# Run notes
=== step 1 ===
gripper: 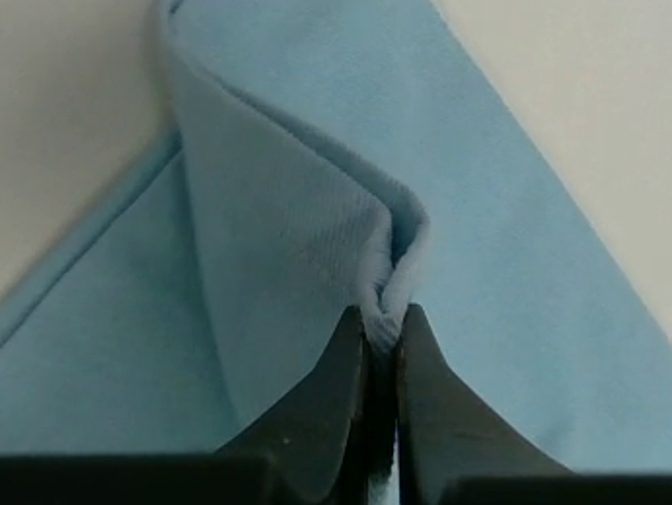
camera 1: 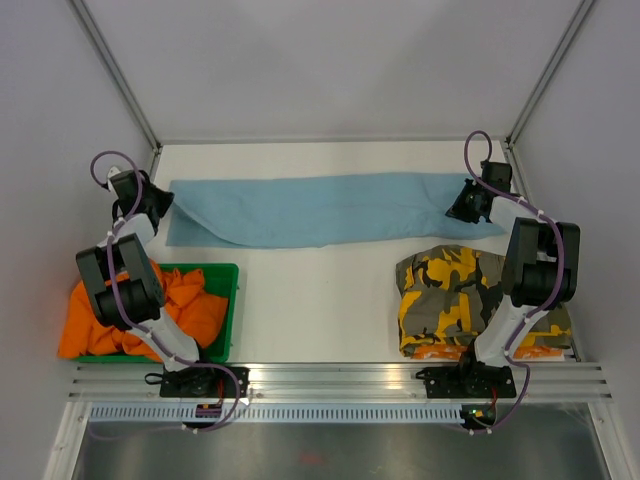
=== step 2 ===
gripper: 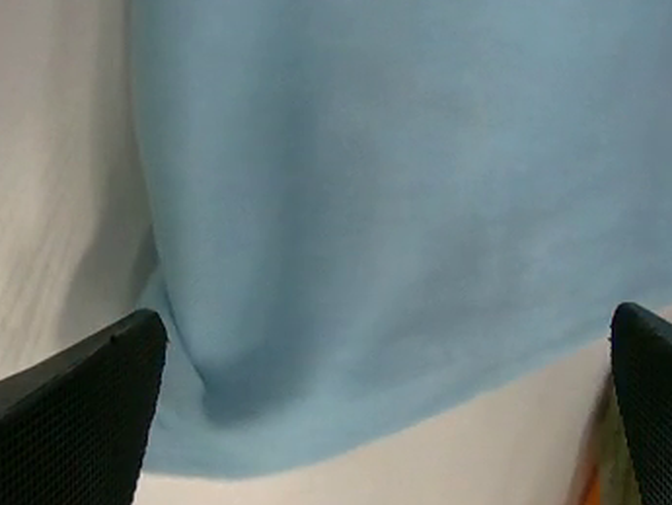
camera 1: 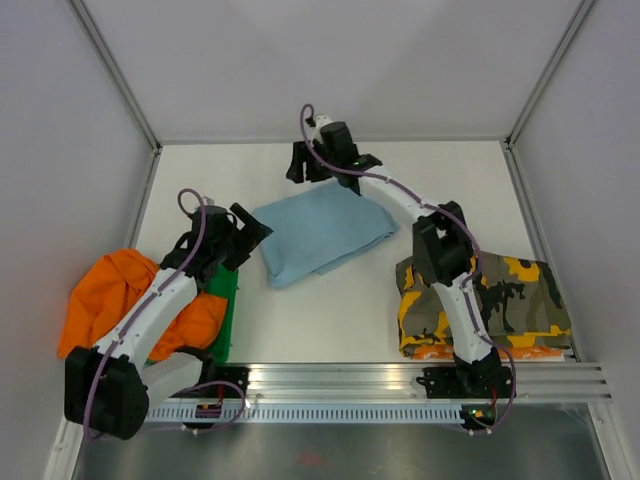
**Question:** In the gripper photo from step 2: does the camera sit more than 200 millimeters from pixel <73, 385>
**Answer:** No.

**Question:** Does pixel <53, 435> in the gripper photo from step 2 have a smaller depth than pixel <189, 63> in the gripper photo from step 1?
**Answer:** Yes.

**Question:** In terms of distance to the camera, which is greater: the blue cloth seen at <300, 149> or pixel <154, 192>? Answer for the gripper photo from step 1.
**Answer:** Pixel <154, 192>.

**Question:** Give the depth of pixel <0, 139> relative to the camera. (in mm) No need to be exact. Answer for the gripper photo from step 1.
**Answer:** 202 millimeters.

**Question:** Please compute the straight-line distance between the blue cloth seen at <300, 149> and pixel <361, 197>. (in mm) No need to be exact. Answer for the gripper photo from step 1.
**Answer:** 23 millimeters.

